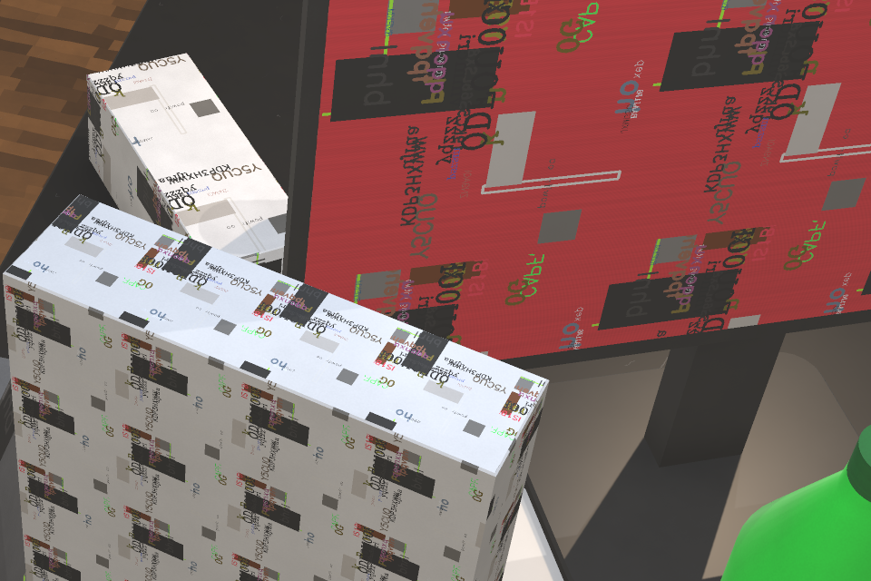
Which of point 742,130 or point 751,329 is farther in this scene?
point 751,329

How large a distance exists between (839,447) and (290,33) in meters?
0.537

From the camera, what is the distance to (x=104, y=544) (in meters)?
0.731

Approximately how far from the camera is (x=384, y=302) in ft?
2.768

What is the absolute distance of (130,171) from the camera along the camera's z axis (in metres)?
1.107

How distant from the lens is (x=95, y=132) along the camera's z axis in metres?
1.154

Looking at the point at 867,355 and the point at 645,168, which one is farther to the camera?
the point at 867,355

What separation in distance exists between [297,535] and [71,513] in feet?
0.379

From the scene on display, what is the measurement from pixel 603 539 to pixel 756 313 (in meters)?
0.160

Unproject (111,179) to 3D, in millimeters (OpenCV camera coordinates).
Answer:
(-218, -75, 1151)

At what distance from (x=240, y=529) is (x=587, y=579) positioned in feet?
1.080

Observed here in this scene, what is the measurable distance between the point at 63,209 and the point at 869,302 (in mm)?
532

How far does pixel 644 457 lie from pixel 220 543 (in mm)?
400

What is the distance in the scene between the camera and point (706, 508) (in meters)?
1.010

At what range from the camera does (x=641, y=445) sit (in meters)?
1.040

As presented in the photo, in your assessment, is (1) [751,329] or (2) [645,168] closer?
(2) [645,168]

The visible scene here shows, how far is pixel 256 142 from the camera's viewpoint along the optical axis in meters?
1.222

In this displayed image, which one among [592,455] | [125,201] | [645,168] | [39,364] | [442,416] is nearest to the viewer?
[442,416]

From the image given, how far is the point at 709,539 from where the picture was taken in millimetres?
993

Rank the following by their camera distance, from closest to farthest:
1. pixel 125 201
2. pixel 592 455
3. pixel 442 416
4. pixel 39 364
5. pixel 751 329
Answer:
pixel 442 416, pixel 39 364, pixel 751 329, pixel 592 455, pixel 125 201

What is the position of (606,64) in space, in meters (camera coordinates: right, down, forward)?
(0.078, -0.103, 0.776)

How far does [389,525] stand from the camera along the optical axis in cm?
64.2

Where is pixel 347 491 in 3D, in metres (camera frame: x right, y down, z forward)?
(-0.033, 0.075, 0.640)
